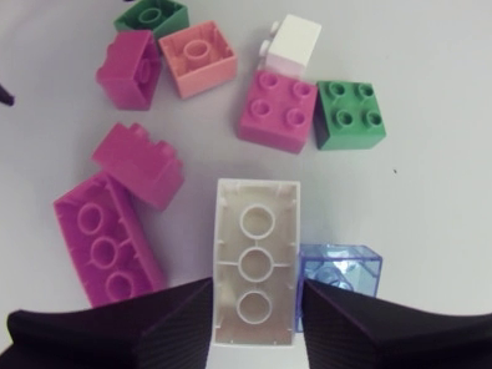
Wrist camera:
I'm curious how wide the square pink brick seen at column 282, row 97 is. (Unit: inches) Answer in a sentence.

The square pink brick seen at column 282, row 97 measures 1.2 in across.

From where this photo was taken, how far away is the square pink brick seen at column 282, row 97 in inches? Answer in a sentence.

From the viewpoint of this photo, the square pink brick seen at column 282, row 97 is 4.9 in away.

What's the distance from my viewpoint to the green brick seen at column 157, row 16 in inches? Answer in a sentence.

The green brick seen at column 157, row 16 lies at roughly 4.8 in from the camera.

